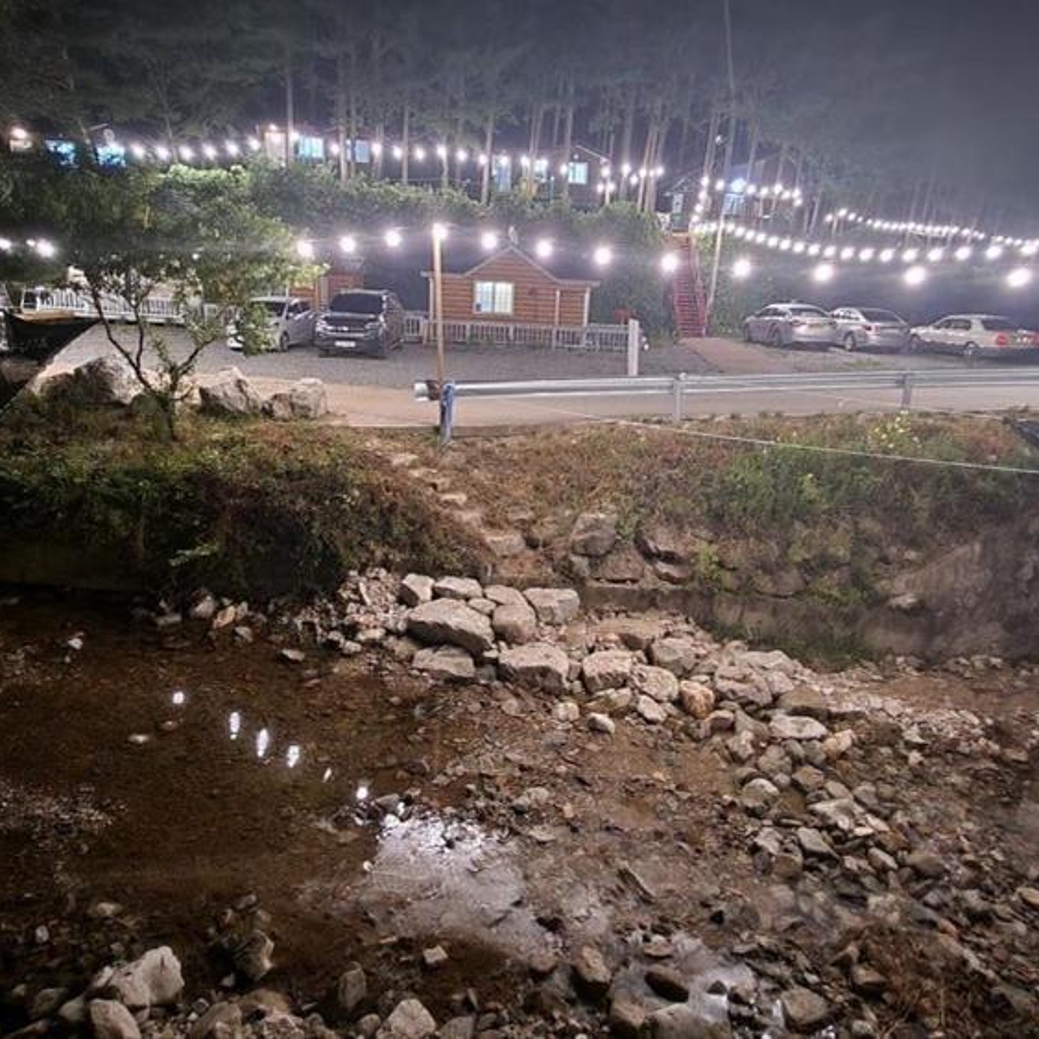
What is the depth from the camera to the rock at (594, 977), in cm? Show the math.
Edge pixels: (591, 946), (591, 1001)
Physical size across the view ~ 32.3 cm
Apparent size = 1001 - 946 = 55 px
Focal length ~ 700 px
Depth = focal length * physical size / apparent size = 700 * 32.3 / 55 = 411.1 cm
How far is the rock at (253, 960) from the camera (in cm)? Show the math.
Edge pixels: (255, 929), (255, 984)
Physical size across the view ~ 30.8 cm
Apparent size = 984 - 929 = 55 px
Depth = focal length * physical size / apparent size = 700 * 30.8 / 55 = 392.0 cm
